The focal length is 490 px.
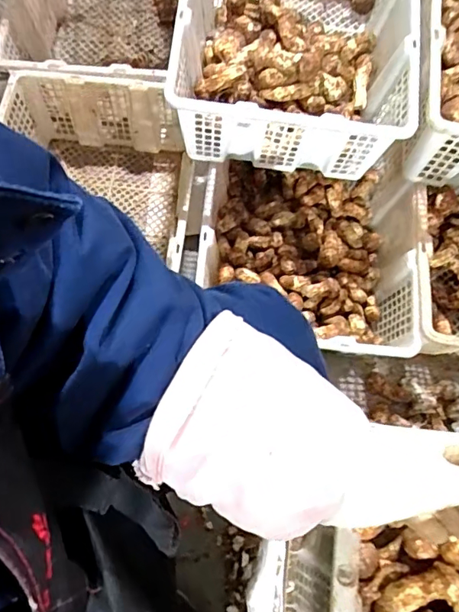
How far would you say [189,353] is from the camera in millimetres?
307

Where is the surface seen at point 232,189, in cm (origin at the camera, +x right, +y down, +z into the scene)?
(0.5, -22.1, 93.8)

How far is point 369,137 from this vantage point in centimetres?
70.6

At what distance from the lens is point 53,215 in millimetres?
151

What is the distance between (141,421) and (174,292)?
0.273 ft

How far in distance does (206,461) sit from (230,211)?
26.01 inches

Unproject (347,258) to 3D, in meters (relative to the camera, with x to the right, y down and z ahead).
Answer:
(0.206, -0.084, 0.876)

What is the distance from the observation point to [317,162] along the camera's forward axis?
0.797 metres

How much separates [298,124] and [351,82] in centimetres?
22.5

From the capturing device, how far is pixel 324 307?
85.9 cm

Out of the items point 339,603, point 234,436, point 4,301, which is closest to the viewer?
point 4,301

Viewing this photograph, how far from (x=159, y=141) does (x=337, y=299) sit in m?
0.487

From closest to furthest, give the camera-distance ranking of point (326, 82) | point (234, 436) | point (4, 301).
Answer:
point (4, 301) → point (234, 436) → point (326, 82)

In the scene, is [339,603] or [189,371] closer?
[189,371]

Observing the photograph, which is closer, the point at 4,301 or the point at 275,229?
the point at 4,301

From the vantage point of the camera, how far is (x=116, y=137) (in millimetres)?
1011

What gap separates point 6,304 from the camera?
8.70 inches

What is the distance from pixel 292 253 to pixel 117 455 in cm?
60.5

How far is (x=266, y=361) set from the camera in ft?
1.066

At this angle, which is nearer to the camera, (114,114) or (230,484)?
(230,484)

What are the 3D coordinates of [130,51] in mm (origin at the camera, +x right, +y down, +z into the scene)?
(-222, -571, 1094)

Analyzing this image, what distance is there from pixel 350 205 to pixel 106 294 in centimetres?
75.8

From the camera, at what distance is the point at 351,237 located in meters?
0.898
